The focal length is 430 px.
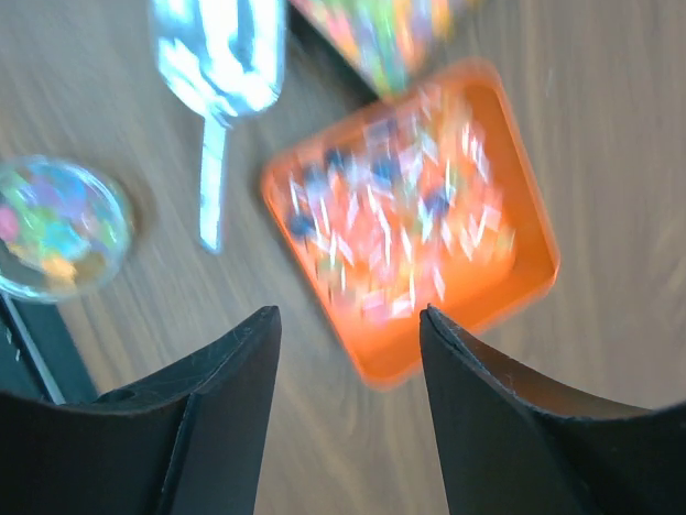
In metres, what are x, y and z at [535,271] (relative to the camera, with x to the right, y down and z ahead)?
(0.171, 0.012, 0.379)

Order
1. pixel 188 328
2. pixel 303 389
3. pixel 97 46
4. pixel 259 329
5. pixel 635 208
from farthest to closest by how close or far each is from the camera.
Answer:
1. pixel 635 208
2. pixel 303 389
3. pixel 188 328
4. pixel 97 46
5. pixel 259 329

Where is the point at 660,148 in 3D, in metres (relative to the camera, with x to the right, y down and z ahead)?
(0.316, -0.109, 0.421)

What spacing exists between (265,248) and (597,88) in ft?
1.093

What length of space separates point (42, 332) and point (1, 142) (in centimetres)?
13.4

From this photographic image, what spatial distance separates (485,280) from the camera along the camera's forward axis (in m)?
0.391

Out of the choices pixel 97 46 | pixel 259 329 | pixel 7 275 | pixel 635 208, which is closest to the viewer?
pixel 259 329

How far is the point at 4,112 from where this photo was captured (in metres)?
0.287

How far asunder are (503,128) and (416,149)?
6.9 centimetres

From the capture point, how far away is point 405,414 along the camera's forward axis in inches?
15.88

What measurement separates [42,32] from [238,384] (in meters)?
0.313

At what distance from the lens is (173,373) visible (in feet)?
0.273

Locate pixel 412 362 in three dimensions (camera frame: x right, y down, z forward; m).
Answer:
(0.055, 0.084, 0.344)

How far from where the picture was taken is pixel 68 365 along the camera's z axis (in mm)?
325

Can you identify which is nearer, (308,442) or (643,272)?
(308,442)

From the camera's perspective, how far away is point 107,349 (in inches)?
12.94

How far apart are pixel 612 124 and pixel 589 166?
4.5 centimetres

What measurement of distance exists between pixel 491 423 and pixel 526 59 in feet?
1.246

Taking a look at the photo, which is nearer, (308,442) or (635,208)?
(308,442)

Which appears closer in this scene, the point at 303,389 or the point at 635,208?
the point at 303,389

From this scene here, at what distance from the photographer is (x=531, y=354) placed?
427 millimetres

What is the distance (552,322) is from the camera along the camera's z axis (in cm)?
42.6

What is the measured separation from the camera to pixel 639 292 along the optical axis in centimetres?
44.7
